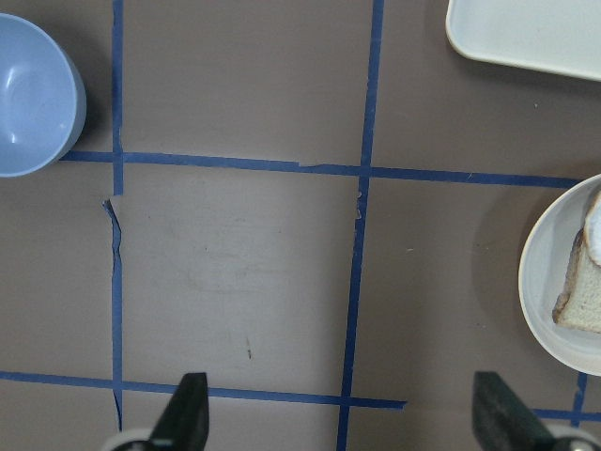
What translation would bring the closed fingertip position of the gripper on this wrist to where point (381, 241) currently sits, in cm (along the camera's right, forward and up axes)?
(6.5, 26.9, 4.4)

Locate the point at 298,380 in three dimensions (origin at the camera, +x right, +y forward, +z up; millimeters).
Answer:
(-5, 453, -159)

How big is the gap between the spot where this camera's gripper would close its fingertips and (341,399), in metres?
0.32

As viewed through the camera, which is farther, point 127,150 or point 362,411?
point 362,411

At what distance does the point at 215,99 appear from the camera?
413mm

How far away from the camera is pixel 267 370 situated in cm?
45.2

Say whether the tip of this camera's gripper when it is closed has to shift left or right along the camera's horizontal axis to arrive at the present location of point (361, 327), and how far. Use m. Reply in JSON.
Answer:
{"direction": "right", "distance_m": 0.047}

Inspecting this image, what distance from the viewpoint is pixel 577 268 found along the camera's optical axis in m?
0.41

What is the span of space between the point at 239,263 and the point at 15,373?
0.887 feet

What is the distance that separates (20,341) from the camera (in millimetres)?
454

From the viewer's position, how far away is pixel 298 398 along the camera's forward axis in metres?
0.46

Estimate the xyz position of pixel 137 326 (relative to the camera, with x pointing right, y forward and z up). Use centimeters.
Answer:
(-17.0, 44.8, -10.2)

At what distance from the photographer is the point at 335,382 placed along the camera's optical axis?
45.2cm

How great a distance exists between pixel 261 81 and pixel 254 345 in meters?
0.26

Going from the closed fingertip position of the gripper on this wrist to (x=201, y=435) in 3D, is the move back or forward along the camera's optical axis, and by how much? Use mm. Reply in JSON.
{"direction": "back", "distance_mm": 22}

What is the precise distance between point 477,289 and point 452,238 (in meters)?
0.06

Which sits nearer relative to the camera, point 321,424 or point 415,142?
point 415,142

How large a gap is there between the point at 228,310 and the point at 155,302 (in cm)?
7.5

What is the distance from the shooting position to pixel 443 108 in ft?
1.34

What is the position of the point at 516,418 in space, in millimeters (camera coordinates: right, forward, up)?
(57, 116, -51)

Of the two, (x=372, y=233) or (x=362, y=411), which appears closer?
(x=372, y=233)

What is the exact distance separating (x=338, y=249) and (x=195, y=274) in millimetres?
146

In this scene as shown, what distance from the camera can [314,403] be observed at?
1.497 feet

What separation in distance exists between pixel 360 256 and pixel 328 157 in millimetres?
103

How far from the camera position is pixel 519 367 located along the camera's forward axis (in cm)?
44.5
